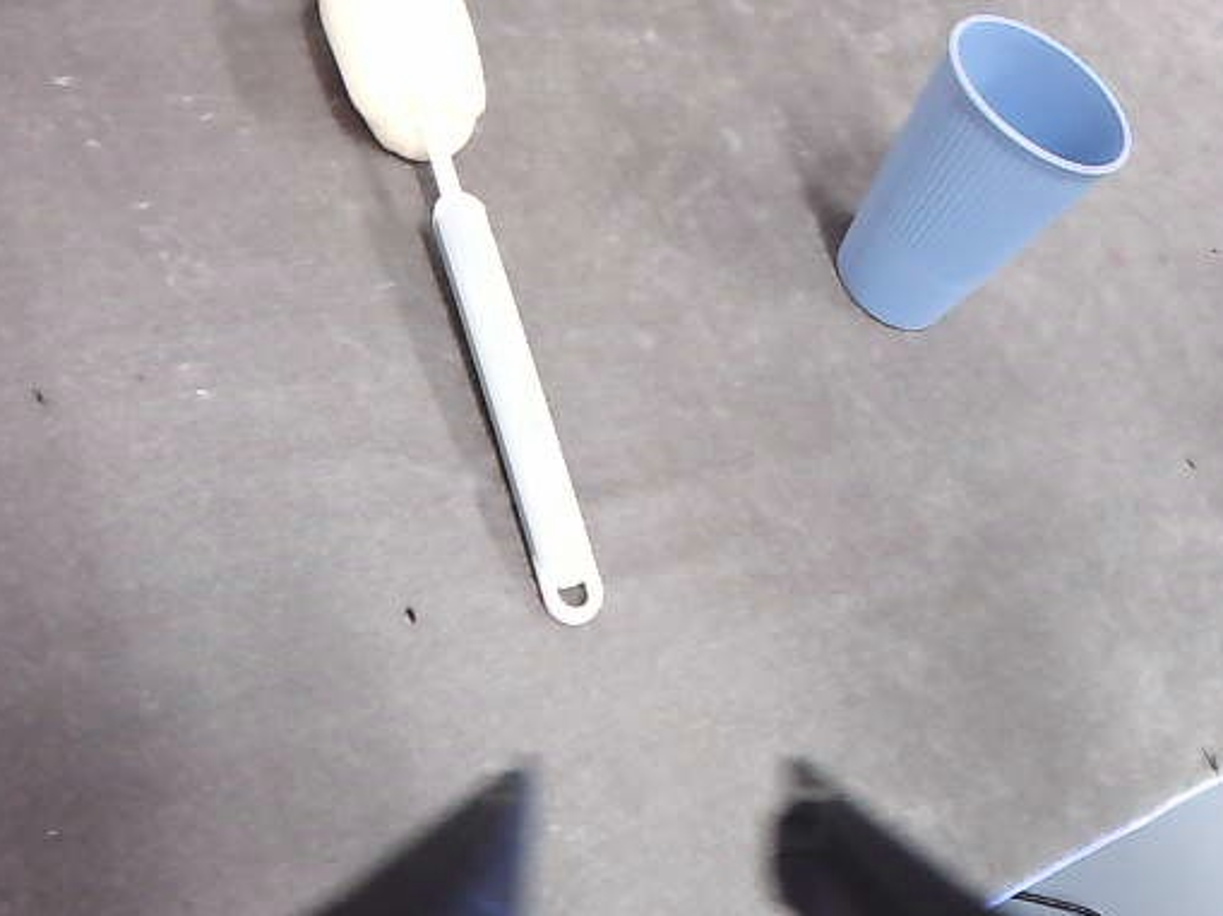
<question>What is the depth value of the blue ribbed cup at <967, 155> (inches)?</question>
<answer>16.1 in</answer>
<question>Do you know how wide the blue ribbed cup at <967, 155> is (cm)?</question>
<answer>6.8 cm</answer>
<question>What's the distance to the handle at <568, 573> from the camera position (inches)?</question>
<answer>13.9 in</answer>
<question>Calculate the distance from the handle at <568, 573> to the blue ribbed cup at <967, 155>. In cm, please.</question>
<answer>22.1 cm</answer>
